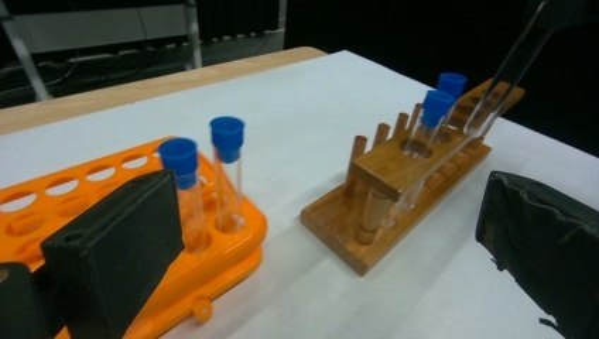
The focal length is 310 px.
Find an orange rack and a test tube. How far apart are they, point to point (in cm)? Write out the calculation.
Orange rack: at (43, 202), depth ≈ 18.3 cm
Test tube: at (228, 126), depth ≈ 14.7 cm
Gap in the image plane ≈ 12.6 cm
Depth gap = 18.3 − 14.7 = 3.6 cm
Total distance = √(gap in the image plane² + depth gap²) = √(12.6² + 3.6²) = 13.1 cm
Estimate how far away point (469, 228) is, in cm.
27.1
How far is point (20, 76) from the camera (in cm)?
162.5
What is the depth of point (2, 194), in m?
0.18
